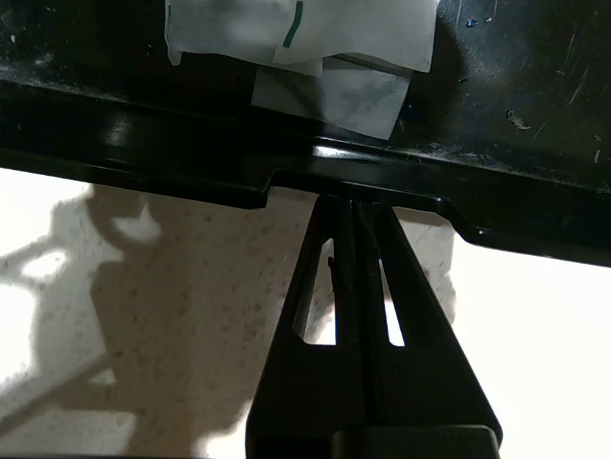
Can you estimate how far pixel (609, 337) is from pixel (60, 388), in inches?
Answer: 8.3 in
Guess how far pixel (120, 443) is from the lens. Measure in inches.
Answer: 7.5 in
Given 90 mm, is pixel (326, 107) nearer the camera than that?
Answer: no
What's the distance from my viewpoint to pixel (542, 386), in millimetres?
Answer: 188 mm
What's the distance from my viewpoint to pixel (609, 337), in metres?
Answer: 0.180 m
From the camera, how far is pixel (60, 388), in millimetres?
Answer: 178 mm
